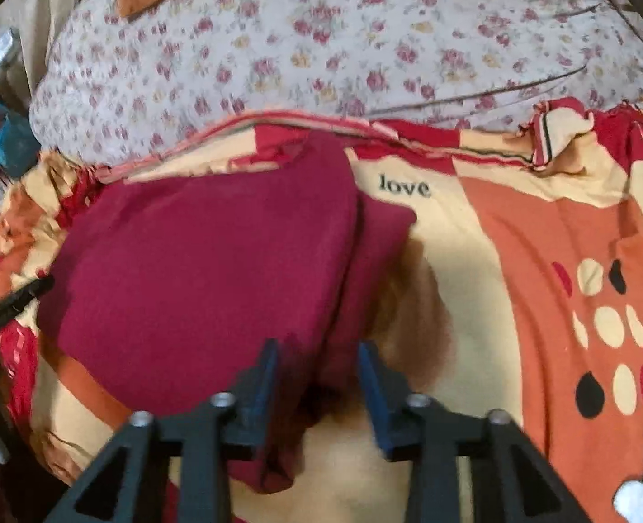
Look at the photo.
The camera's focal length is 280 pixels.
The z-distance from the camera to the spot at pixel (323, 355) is 14 centimeters.
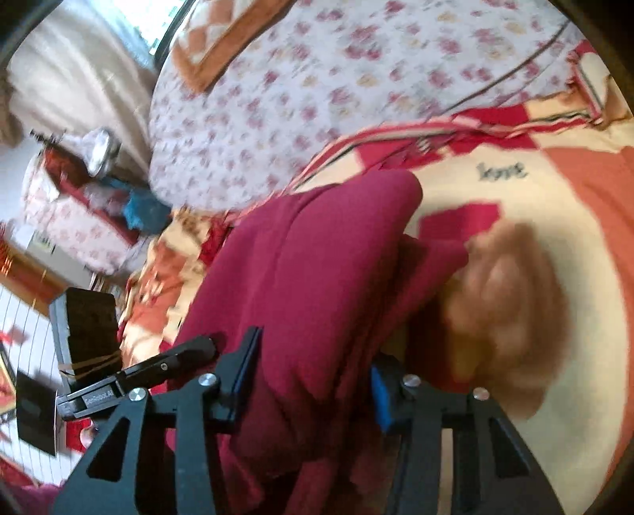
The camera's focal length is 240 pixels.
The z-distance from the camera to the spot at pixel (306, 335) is 9 centimeters.
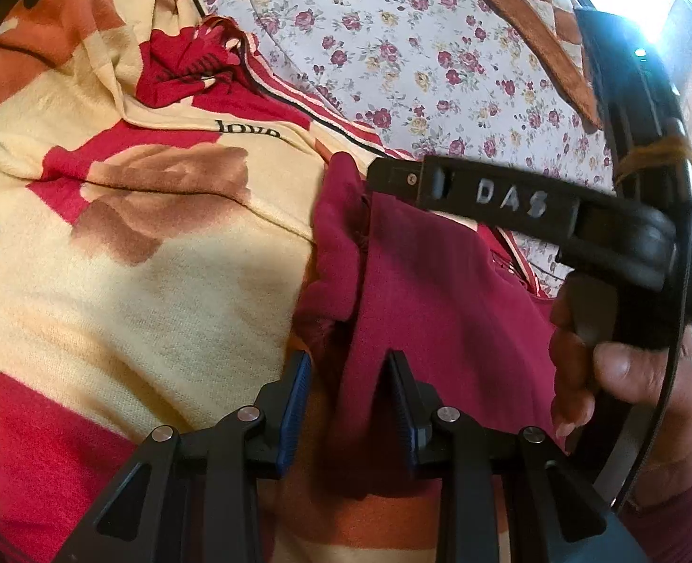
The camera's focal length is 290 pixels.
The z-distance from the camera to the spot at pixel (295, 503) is 8 centimeters.
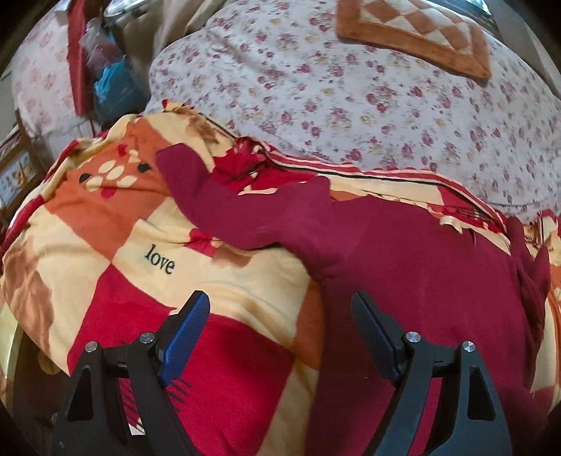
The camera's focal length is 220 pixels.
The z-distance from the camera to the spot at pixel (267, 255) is 25 centimeters.
